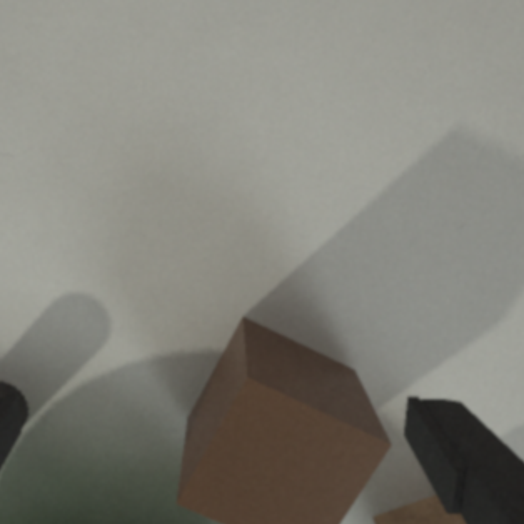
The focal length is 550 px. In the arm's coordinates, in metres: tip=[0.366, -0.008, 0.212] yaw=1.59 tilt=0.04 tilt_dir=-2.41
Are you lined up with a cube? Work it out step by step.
Cube: pixel (279, 443)
Where the gripper would land: (220, 241)
Offset right in the image ≈ 0.019 m
Offset up in the image ≈ -0.050 m
Image right, in the arm's axes = (cos(yaw), sin(yaw)) = (cos(1.59), sin(1.59)) = (-0.019, 1.000)
Image up, in the arm's axes = (-sin(yaw), cos(yaw)) = (-1.000, -0.019)
Move = offset right × image right + offset up × image up = 0.019 × (-0.019, 1.000) + (-0.050) × (-1.000, -0.019) = (0.050, 0.020) m
Target = tip + move = (0.366, -0.008) + (0.050, 0.020) = (0.416, 0.012) m
Distance to move = √(0.050² + 0.020²) = 0.054 m
Lined up (within 0.02 m)? 0.054 ≥ 0.02, so no
